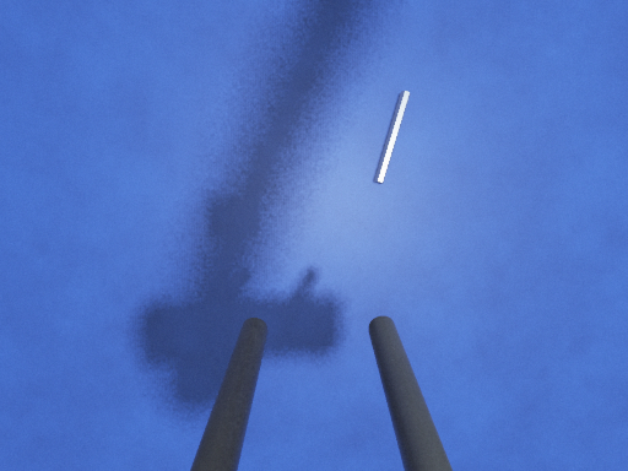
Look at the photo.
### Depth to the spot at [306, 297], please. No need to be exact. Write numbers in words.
Twenty-three centimetres

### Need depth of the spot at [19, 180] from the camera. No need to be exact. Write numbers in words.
Twenty-one centimetres

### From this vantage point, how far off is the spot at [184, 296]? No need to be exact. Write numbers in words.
Twenty-two centimetres

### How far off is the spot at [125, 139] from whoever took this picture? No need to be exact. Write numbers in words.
Twenty-one centimetres

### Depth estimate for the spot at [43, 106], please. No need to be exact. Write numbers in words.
Twenty centimetres

